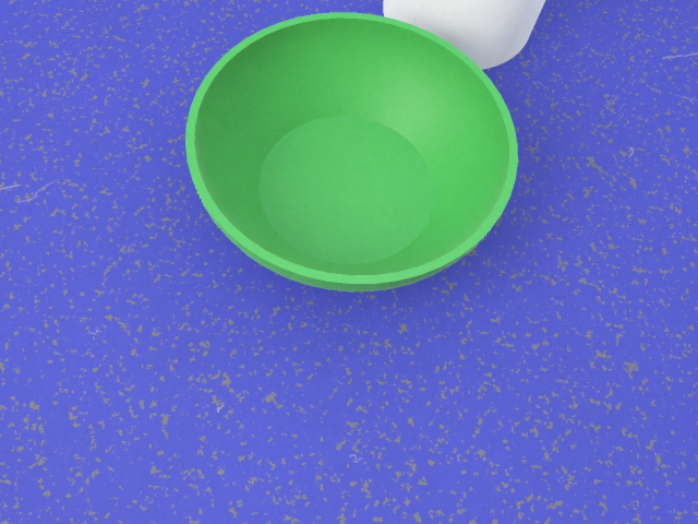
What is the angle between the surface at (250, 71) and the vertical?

24°.

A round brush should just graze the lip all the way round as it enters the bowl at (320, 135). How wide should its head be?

13.9 centimetres.

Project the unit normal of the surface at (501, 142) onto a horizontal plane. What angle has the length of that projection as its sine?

78°.

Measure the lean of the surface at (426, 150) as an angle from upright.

50°.

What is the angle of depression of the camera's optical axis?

62°.

